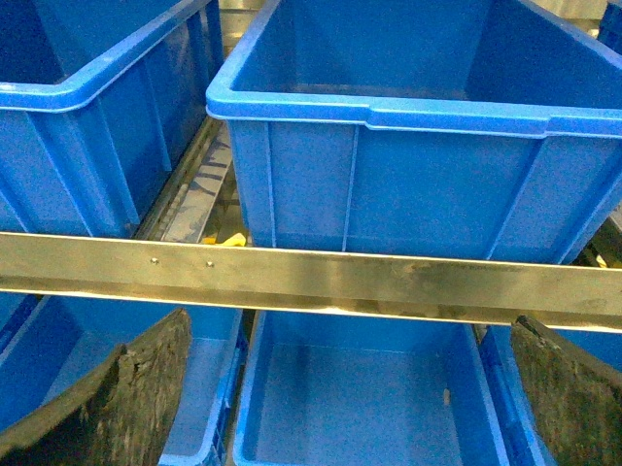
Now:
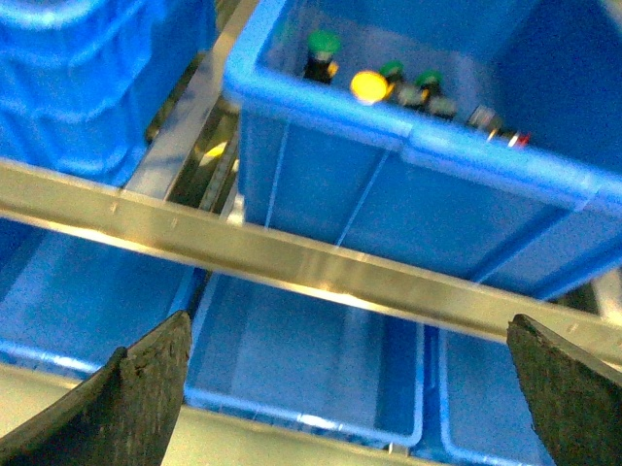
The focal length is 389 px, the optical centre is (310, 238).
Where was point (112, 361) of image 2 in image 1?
on the gripper
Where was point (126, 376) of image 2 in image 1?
on the gripper
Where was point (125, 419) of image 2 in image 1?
on the gripper
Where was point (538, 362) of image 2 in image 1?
on the gripper
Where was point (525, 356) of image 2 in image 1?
on the gripper
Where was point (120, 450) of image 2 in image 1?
on the gripper
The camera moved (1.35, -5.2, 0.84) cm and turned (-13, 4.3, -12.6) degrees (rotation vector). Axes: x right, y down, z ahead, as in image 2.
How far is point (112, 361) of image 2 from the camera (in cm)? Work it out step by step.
Same point in image 1: it moves with the camera, so can't triangulate
Depth by eye ≈ 7.8 cm
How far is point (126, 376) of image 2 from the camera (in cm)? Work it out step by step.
Same point in image 1: it moves with the camera, so can't triangulate
Depth by eye ≈ 7.4 cm
